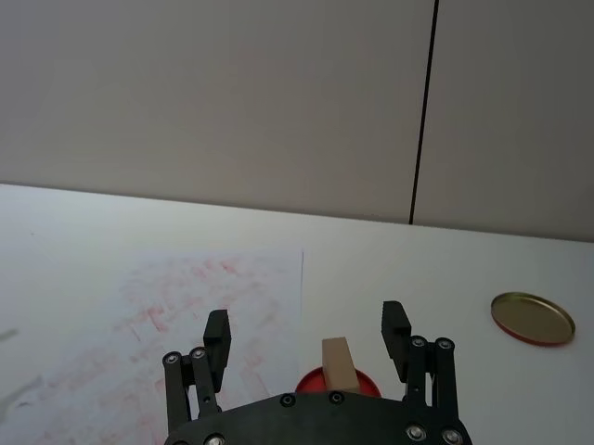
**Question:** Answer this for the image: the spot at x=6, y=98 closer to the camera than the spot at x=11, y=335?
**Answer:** no

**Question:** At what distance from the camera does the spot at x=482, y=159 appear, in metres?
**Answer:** 0.470

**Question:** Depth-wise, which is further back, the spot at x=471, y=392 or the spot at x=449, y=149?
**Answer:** spot at x=449, y=149

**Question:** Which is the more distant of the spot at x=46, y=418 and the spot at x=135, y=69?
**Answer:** spot at x=135, y=69

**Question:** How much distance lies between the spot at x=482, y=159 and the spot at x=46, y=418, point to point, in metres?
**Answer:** 0.517

